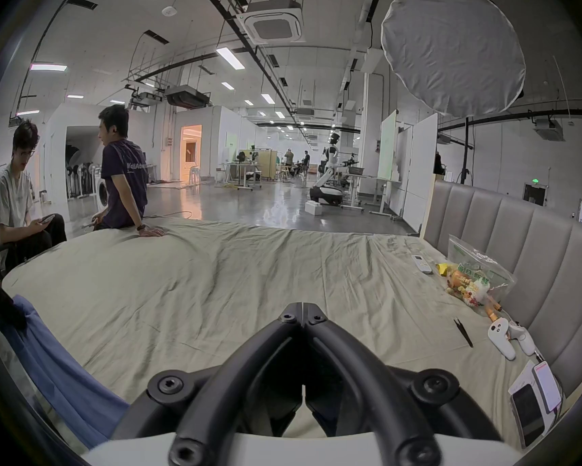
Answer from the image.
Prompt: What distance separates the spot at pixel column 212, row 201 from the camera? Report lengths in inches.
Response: about 156.0 inches

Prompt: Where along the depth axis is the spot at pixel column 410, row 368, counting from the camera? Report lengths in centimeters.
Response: about 26.9 centimeters

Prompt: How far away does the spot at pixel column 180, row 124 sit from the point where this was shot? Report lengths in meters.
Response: about 6.045 meters

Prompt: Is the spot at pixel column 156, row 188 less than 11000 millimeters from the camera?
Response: yes

